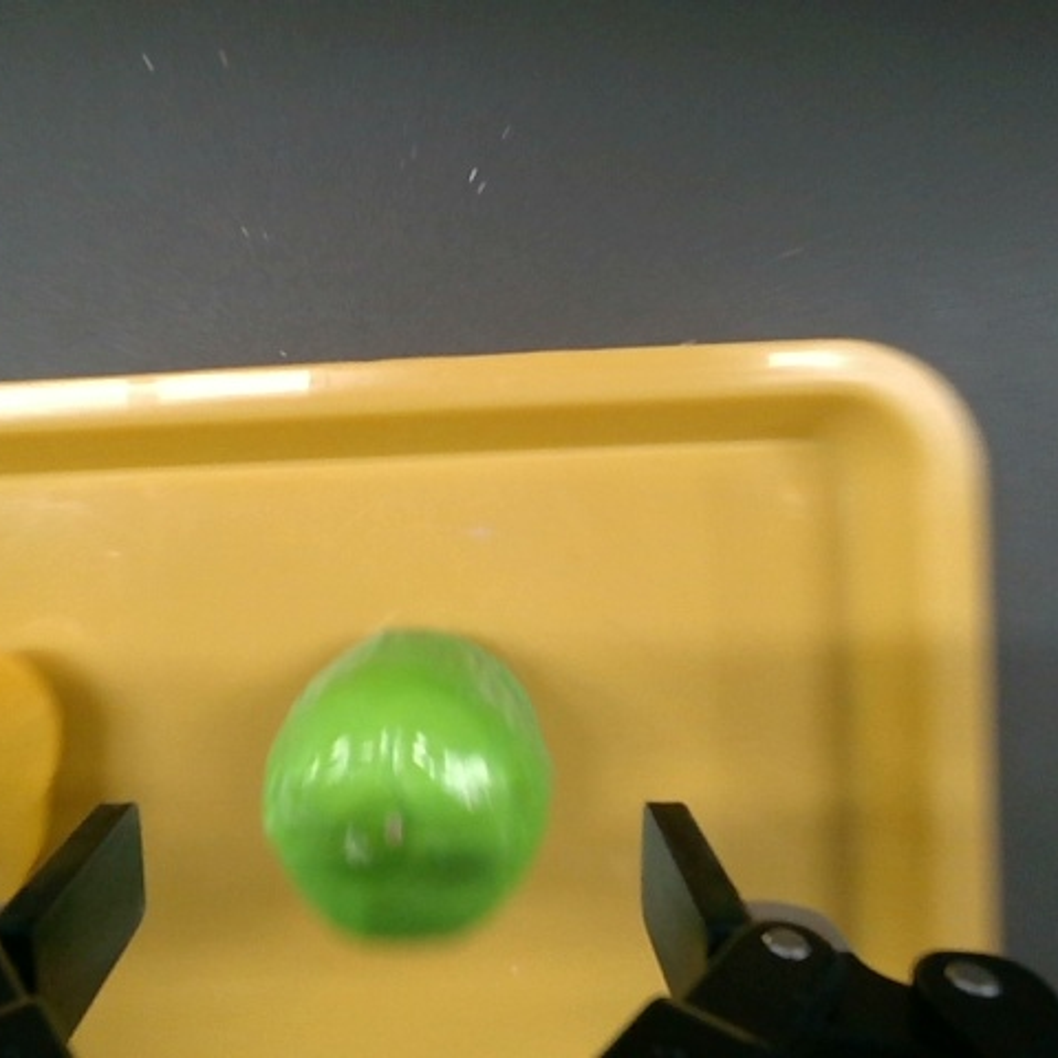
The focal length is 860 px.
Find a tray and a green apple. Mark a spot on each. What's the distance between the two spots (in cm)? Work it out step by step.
Tray: pixel (382, 463), depth: about 25.8 cm
Green apple: pixel (408, 783), depth: about 19.1 cm
Gap across the image: about 7.7 cm
Depth gap = 25.8 - 19.1 = 6.7 cm
Distance = sqrt(gap across the image^2 + depth gap^2) = sqrt(7.7^2 + 6.7^2) = 10.2 cm
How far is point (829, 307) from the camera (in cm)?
25.2
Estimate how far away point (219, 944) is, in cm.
26.5
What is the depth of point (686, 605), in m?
0.254
